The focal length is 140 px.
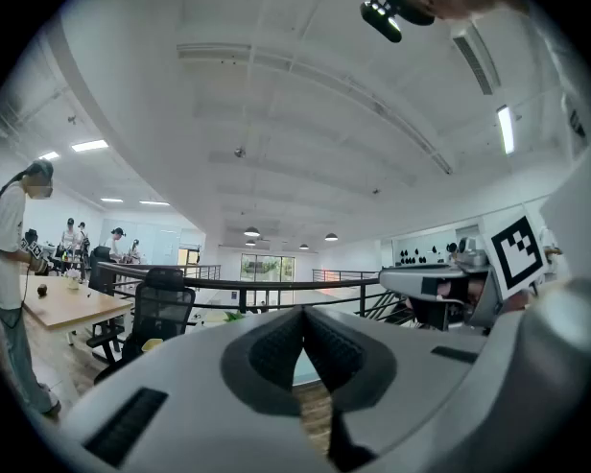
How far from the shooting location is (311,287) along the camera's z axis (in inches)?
55.35

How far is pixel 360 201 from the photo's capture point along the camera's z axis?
16.289 ft

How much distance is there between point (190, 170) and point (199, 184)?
67.7 centimetres

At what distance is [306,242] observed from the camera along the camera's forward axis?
798.9 cm

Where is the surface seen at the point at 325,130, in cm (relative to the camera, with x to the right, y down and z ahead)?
(56.8, -204.4, 236.4)

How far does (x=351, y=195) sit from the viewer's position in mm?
4635

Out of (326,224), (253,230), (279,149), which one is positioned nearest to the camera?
(279,149)

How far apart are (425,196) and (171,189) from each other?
19.322 feet

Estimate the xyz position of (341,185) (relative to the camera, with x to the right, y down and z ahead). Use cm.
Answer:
(137.1, -154.0, 410.9)

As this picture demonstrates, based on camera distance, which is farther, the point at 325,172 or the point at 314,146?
the point at 325,172

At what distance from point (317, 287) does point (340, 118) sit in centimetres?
276.0

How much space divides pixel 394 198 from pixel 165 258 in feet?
26.432

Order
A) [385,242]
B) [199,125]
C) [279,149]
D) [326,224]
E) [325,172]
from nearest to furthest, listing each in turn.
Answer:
[199,125] → [279,149] → [325,172] → [385,242] → [326,224]

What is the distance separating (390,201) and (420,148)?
235.1 cm

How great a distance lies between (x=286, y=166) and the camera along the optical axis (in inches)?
141.49

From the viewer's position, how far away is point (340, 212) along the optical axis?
5755 millimetres

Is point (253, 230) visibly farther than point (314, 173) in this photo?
Yes

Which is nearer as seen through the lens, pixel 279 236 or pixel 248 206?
pixel 248 206

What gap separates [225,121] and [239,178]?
6.615ft

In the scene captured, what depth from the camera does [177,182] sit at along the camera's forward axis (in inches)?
87.30

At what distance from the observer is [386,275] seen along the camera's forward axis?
142mm

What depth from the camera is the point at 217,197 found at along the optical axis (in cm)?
485.5

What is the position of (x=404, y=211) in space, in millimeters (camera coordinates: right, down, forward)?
(3260, -748, 3682)
